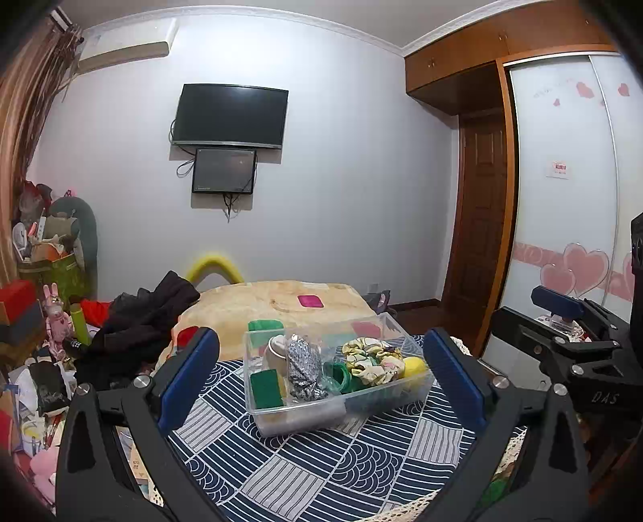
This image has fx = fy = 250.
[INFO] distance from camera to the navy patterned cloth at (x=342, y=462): 0.223 metres
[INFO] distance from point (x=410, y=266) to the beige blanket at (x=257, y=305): 1.753 metres
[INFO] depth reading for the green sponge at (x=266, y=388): 0.269 metres
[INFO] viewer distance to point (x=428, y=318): 2.140 metres
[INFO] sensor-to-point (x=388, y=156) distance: 1.839 metres
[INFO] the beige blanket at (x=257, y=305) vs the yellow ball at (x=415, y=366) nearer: the yellow ball
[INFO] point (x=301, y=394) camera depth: 0.264 metres
